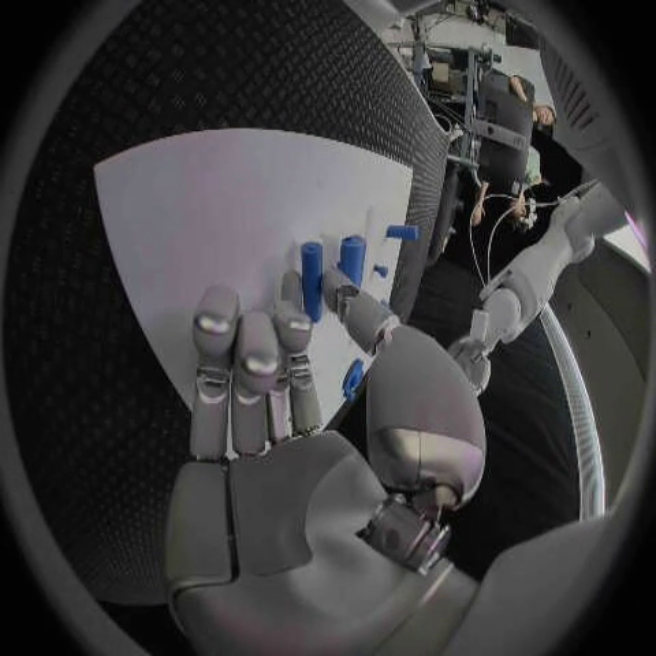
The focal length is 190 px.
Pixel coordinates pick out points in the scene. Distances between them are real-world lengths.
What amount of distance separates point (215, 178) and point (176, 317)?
6.5cm

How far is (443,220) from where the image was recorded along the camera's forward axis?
47.18 inches

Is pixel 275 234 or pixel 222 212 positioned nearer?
pixel 222 212

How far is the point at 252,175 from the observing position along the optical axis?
0.294 ft

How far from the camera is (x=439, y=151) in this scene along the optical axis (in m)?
0.36

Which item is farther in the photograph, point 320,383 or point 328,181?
point 320,383

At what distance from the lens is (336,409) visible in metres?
0.39

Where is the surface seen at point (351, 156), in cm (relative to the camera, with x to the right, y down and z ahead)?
(2.7, -12.9, 14.3)

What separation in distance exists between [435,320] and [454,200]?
34.62 inches

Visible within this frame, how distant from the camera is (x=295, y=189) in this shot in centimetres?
11.6

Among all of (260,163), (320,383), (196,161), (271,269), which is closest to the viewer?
(196,161)

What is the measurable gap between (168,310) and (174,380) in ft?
0.13

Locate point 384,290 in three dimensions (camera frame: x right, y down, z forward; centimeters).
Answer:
(11.9, -5.6, 33.7)

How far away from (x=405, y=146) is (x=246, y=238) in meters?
0.28

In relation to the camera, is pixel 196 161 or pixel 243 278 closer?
pixel 196 161

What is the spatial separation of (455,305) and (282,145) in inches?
84.04

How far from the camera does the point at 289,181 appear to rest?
0.359 ft

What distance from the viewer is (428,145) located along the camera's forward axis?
28.9 centimetres

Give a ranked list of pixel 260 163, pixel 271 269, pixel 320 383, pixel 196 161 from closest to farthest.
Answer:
pixel 196 161 → pixel 260 163 → pixel 271 269 → pixel 320 383

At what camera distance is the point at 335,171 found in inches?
5.38

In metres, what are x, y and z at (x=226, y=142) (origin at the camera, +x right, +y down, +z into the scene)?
(-0.052, -0.079, 0.070)

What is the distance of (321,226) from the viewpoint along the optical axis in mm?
150

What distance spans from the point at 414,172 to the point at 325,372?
340 mm
